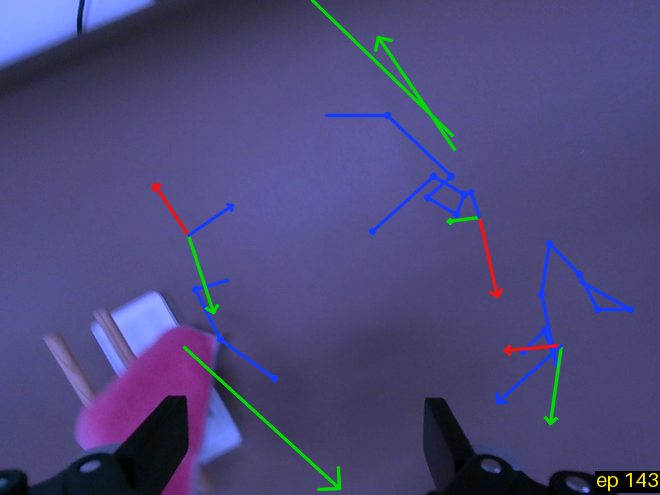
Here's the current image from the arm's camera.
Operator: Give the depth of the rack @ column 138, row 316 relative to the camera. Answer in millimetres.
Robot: 540 millimeters.
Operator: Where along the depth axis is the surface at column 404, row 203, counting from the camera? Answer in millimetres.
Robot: 540 millimeters.
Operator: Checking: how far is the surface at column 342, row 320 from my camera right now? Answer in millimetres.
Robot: 548 millimeters.
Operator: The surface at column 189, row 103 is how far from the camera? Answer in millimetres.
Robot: 529 millimeters.
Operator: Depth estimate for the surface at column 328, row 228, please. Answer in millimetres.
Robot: 541 millimeters.
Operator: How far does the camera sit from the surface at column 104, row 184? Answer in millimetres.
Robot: 534 millimeters.
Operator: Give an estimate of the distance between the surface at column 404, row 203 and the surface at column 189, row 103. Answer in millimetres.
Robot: 317 millimeters.
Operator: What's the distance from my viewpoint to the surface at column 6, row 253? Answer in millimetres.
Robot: 538 millimeters.
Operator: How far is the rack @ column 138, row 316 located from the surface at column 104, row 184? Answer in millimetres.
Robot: 184 millimeters.
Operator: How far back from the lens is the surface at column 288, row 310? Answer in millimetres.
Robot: 547 millimeters.
